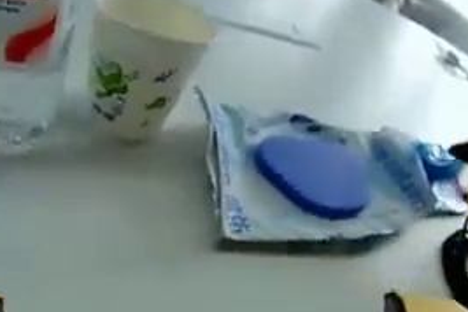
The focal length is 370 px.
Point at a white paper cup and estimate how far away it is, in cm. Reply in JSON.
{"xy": [153, 35], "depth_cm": 17.7}
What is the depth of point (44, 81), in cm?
17.0
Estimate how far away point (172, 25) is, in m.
0.220
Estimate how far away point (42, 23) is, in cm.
14.4
